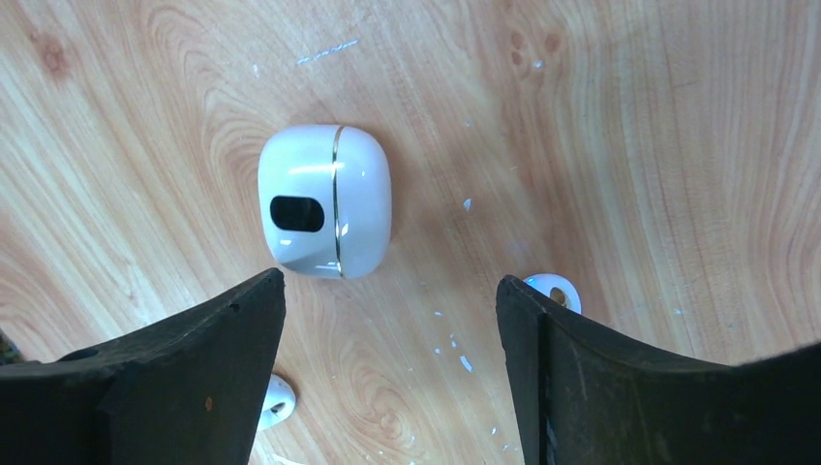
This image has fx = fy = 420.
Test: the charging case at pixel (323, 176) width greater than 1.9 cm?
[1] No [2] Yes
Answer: 2
